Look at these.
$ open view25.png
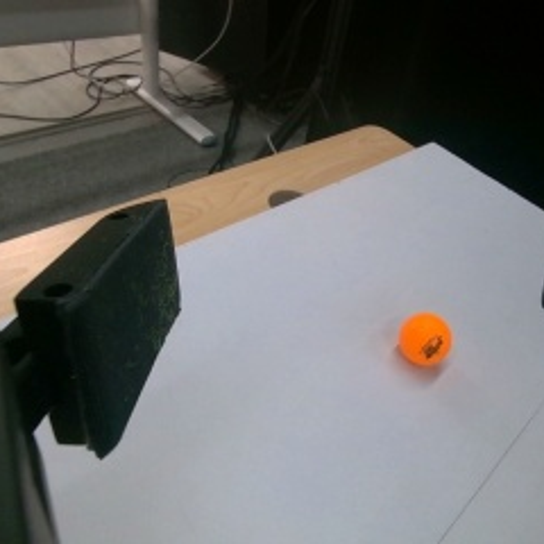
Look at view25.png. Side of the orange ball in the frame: right.
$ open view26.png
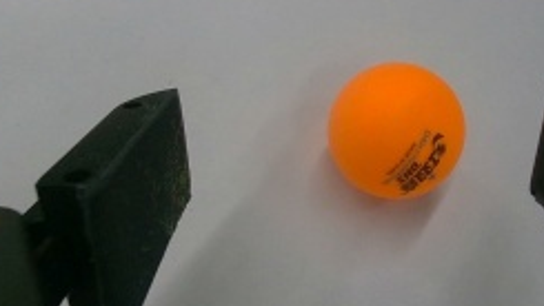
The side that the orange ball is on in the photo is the right.
